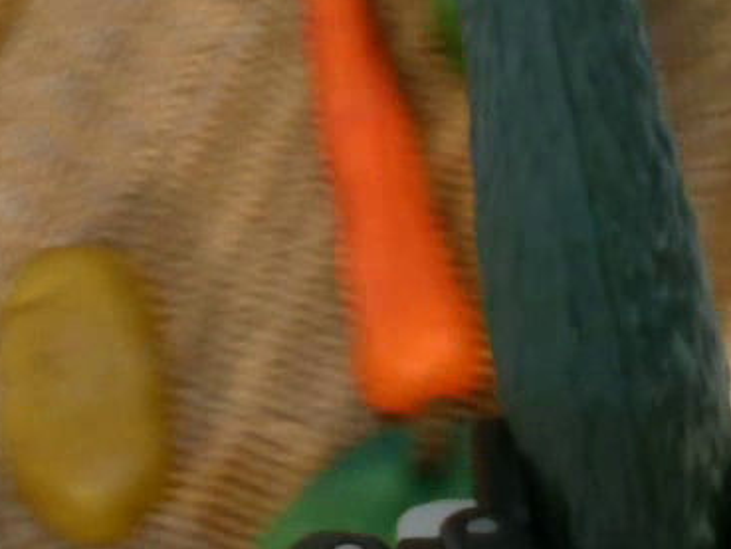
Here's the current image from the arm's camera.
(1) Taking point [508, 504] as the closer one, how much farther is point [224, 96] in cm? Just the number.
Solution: 29.2
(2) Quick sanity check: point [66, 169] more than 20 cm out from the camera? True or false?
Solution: true
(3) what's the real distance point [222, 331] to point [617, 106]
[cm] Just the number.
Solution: 26.1
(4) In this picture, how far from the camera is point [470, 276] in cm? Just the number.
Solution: 37.7
